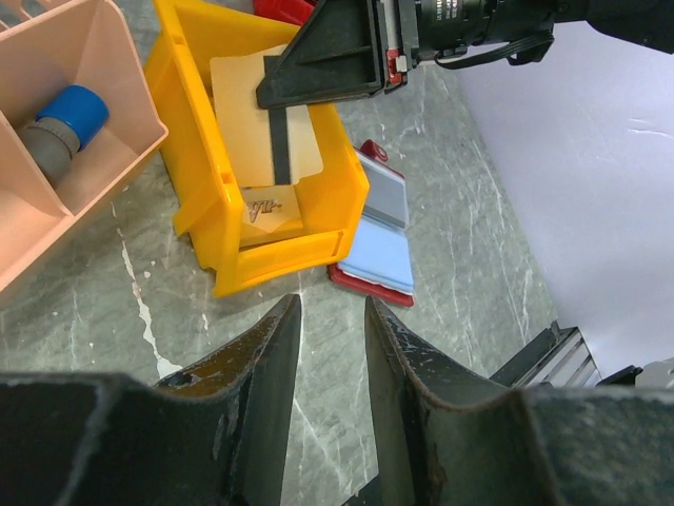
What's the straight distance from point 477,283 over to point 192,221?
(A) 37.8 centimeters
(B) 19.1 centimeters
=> A
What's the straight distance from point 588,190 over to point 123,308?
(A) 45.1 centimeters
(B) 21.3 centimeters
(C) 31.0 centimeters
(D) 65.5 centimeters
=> D
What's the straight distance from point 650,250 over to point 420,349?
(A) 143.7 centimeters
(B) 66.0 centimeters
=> B
